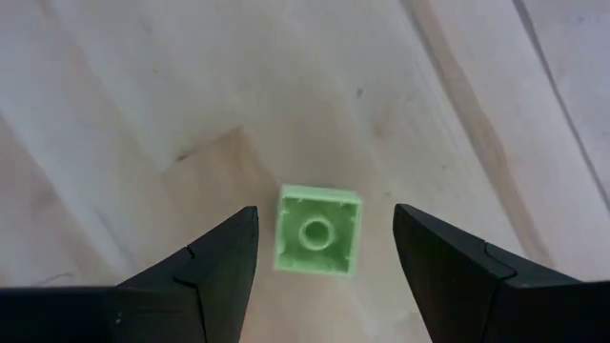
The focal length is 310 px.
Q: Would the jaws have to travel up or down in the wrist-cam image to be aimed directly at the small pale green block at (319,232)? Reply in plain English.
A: Nudge it down.
